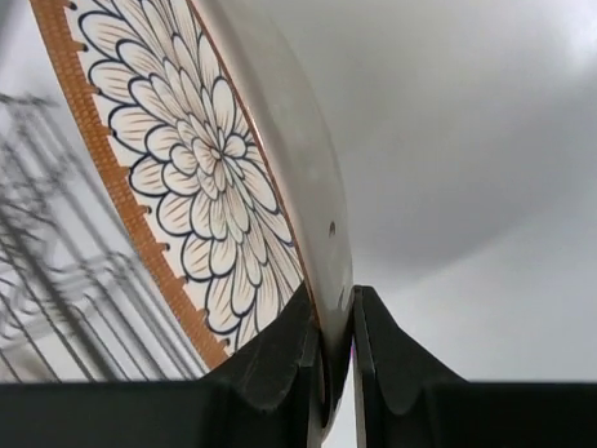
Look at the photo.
Input: For this image, determine the depth of the spot at pixel 59,185.
Output: 510 millimeters.
Input: Depth of the spot at pixel 285,14 from the viewer?
Output: 311 millimeters.
Input: Compute the depth of the spot at pixel 584,289 in camera coordinates.
Output: 261 millimeters.
Input: I'm trying to figure out if the spot at pixel 570,200 or the spot at pixel 129,342 is closer to the camera. Which?
Output: The spot at pixel 570,200.
Input: Tell me the distance between the camera and the spot at pixel 479,260.
Output: 290 millimeters.
Input: i need the depth for the spot at pixel 45,347
Output: 658 millimeters.
